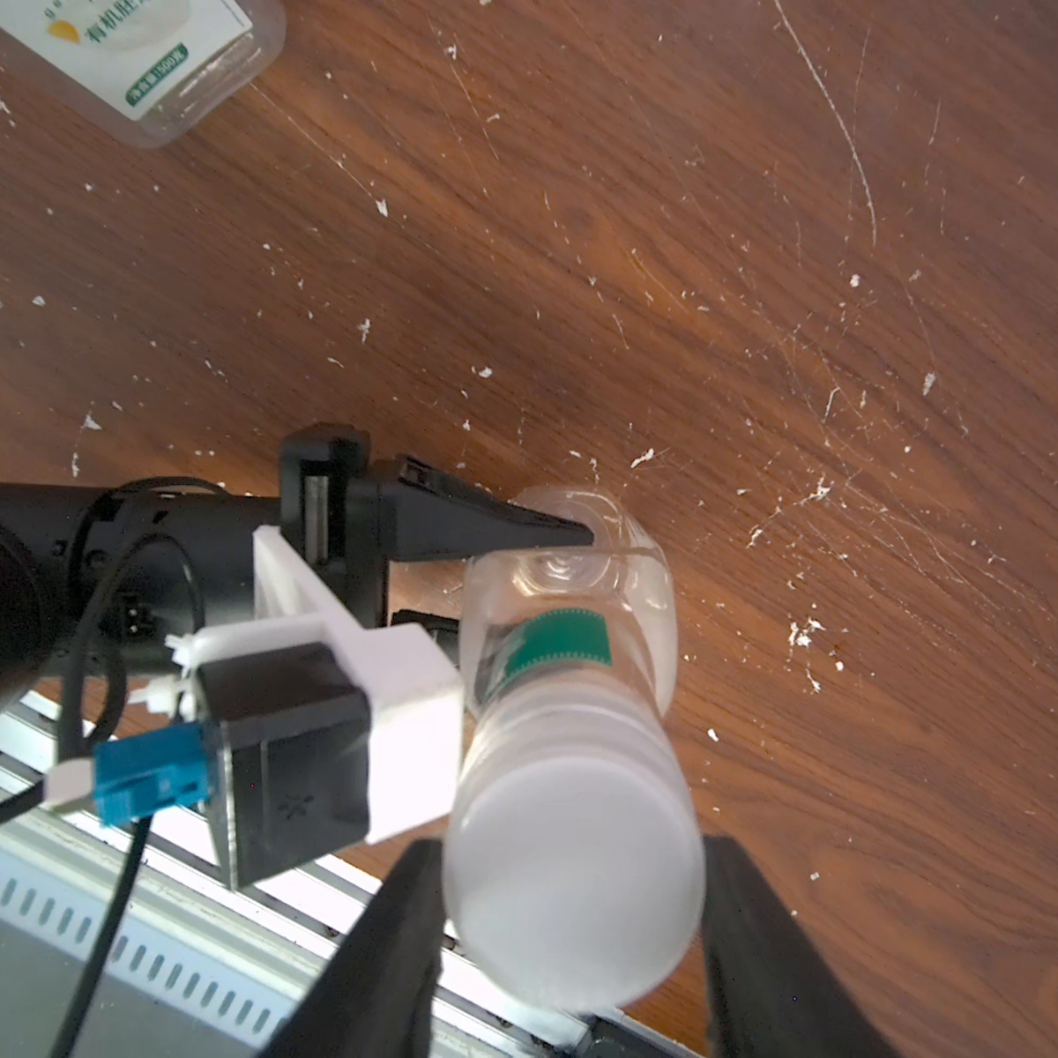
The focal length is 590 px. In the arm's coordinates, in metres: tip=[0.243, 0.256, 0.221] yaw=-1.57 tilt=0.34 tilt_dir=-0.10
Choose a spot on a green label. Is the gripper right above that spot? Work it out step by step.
Green label: at (174, 60)
Spot straight below the gripper: (550, 870)
Error right in the image: about -0.139 m
Error up in the image: about 0.198 m
Image right, in the arm's axes = (cos(yaw), sin(yaw)) = (cos(-1.57), sin(-1.57)) = (0.001, -1.000)
Image up, in the arm's axes = (-sin(yaw), cos(yaw)) = (1.000, 0.001)
Move = error right * image right + error up * image up = -0.139 * (0.001, -1.000) + 0.198 * (1.000, 0.001) = (0.198, 0.139) m
New position = tip + move = (0.243, 0.256) + (0.198, 0.139) = (0.441, 0.395) m
Length of the move = sqrt(0.198^2 + 0.139^2) = 0.242 m
Lined up (within 0.02 m)? 0.242 >= 0.02, so no
